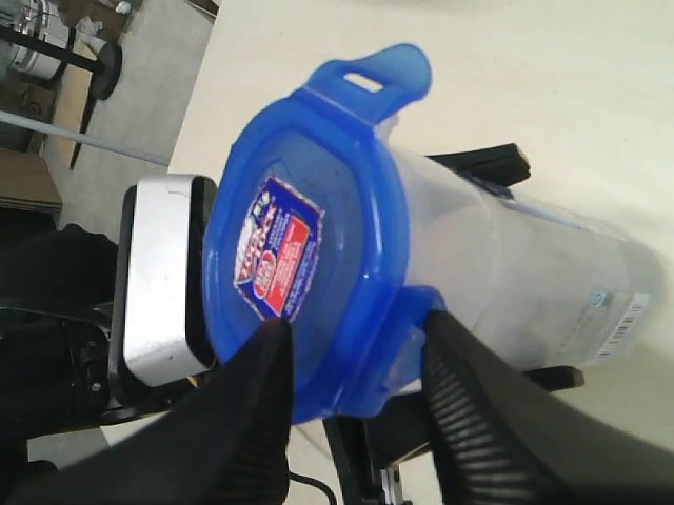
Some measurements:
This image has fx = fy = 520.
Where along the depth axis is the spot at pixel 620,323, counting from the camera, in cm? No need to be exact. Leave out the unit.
22
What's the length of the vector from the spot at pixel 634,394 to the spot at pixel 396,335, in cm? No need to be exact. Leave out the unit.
18
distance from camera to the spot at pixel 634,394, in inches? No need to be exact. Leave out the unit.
9
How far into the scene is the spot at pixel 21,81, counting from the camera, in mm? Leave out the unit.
3376
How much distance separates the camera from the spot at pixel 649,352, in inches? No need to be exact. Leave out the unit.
9
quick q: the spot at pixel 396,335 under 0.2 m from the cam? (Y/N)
Y
